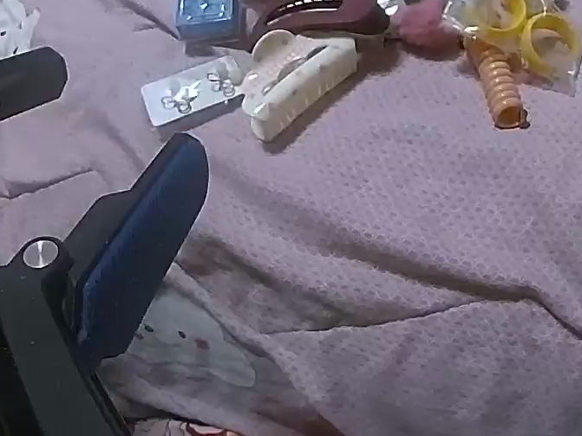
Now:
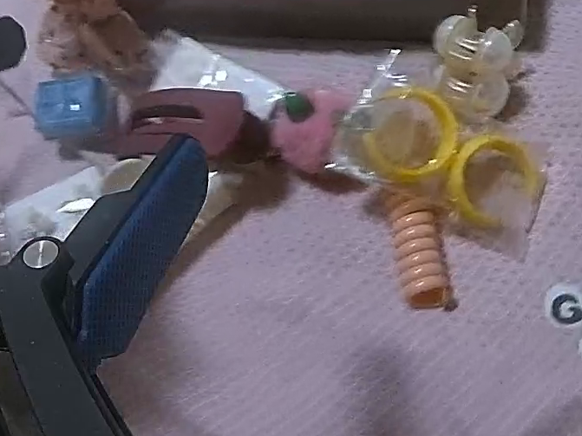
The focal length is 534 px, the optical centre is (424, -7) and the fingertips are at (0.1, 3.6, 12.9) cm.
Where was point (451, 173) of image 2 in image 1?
[523, 33]
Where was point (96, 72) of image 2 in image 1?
out of view
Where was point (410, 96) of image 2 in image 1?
out of view
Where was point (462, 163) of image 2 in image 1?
[530, 28]
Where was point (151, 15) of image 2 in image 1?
out of view
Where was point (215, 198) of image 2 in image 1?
[346, 61]
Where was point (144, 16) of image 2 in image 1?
out of view
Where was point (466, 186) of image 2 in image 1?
[533, 43]
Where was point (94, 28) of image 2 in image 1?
out of view
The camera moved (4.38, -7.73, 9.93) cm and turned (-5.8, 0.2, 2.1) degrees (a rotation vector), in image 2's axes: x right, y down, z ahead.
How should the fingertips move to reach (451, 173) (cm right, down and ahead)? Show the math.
Same point in image 1: (523, 33)
Lens distortion: small
Corrected for the turn = (523, 33) rotated by (5.8, -0.2, -2.1) degrees = (521, -25)
Parallax in y = -25 − 173 = -198 px
Pixels from centre = -25 − (-7) = -18 px
Depth = (focal length × move down − pixels from centre × move ahead) ÷ parallax = (534 × (-7.73) − (-18) × 9.93) ÷ (-198) = (-4127.82 − (-178.74)) ÷ (-198) = -3949.08 ÷ (-198) = 19.9 cm
Right of the camera ≈ 1.0 cm
Down from the camera ≈ 7.0 cm
From the fingertips = (right, down, depth) − fingertips = (1.0, 7.0, 19.9) − (0.1, 3.6, 12.9) = (0.9, 3.4, 7.0) cm
If I closed now, would that point be between the fingertips? no
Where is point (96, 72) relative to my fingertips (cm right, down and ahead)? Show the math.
Same point in image 1: out of view, so can't triangulate
Estimated depth ≈ 25.4 cm
Right of the camera ≈ -18.3 cm
Down from the camera ≈ 4.4 cm
From the fingertips = (right, down, depth) − fingertips = (-18.3, 4.4, 25.4) − (0.1, 3.6, 12.9) = (-18.4, 0.8, 12.5) cm
If I closed now, would that point be between the fingertips? no
